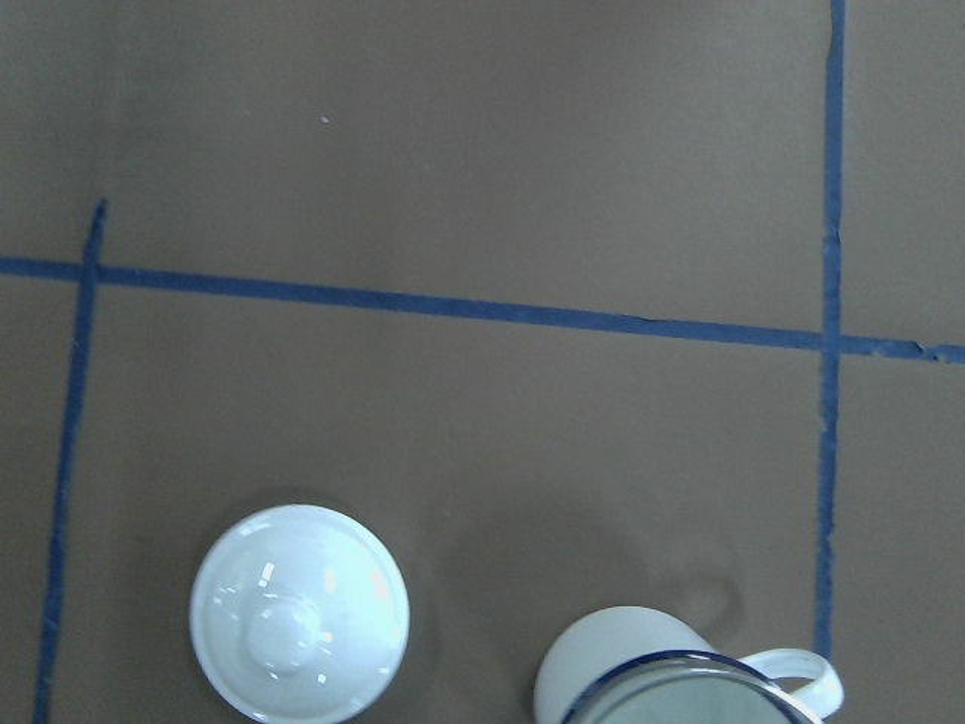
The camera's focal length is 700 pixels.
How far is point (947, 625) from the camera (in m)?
0.366
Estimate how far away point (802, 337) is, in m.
0.377
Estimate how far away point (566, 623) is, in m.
0.364
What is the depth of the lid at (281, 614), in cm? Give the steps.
True size ≈ 10.7 cm
Edge pixels: (190, 614), (407, 614)
Apparent size = 407 − 190 = 217 px
Depth = focal length × true size ÷ apparent size = 700 × 10.7 ÷ 217 = 34.5 cm
